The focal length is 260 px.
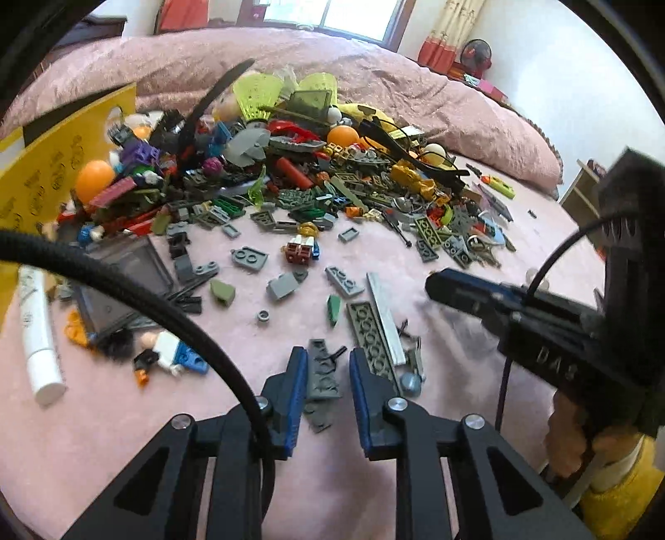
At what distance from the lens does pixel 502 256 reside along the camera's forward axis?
242 mm

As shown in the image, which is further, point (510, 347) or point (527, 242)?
point (527, 242)

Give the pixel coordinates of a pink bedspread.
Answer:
(124, 415)

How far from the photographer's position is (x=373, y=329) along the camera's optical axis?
14.3 cm

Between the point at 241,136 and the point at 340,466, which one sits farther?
the point at 241,136

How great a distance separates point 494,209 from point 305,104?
0.977 feet

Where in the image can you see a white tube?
[39, 336]

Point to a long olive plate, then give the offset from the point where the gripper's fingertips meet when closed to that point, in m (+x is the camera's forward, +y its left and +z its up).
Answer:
(370, 336), offset (0.009, -0.024, 0.007)

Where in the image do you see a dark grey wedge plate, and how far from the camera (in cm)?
(322, 374), 12.1 cm

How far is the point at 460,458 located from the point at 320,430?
6.7 cm

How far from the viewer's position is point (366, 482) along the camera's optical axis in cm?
9.3

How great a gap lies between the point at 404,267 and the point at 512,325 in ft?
0.345

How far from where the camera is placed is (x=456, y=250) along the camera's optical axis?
0.698 ft

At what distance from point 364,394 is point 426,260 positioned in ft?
0.464

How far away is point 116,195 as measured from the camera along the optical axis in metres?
0.122

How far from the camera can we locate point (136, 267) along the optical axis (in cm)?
12.0

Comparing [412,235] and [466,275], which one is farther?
[412,235]

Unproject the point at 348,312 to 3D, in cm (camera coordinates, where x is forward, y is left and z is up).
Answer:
(14.6, -1.2, -1.5)

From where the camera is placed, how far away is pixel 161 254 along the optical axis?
0.144 meters

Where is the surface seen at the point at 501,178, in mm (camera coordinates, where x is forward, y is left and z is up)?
(481, -426, 267)

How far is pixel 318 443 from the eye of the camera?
0.333ft
